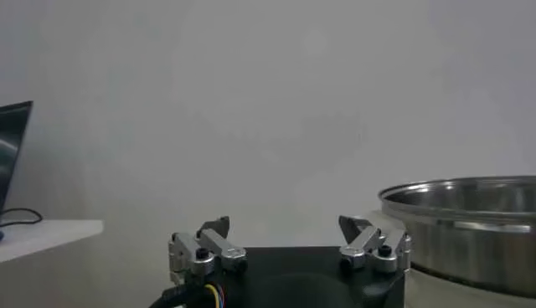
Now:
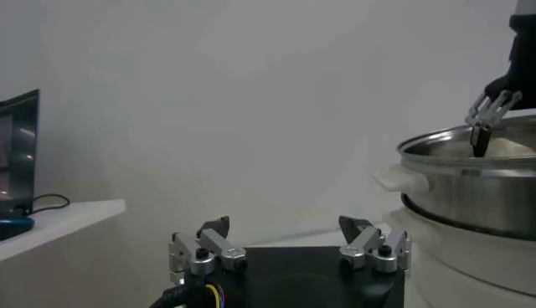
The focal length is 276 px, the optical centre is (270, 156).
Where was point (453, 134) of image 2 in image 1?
[430, 186]
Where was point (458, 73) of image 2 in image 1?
[436, 130]
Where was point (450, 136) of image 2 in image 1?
[427, 188]
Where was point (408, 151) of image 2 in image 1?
[388, 198]
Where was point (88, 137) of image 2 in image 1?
[74, 153]
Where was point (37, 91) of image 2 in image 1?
[29, 103]
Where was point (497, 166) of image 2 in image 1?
[469, 219]
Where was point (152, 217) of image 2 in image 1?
[127, 242]
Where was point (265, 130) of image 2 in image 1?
[253, 165]
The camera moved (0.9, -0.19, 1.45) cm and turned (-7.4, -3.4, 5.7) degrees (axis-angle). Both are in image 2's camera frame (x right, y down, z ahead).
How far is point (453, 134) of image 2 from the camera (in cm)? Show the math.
In image 1: (430, 186)
Lens distortion: small
Without the rotation = (430, 186) rotated by (7.4, 3.4, -5.7) degrees = (453, 133)
Parallax in y = 133 - 134 = -1 px, too small to triangulate
Estimated depth ≈ 45.6 cm
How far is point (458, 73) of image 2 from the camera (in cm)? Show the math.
In image 1: (436, 130)
Lens distortion: small
Without the rotation = (436, 130) rotated by (7.4, 3.4, -5.7) degrees = (458, 73)
Parallax in x = 458 - 458 = 0 px, too small to triangulate
Estimated depth ≈ 60.2 cm
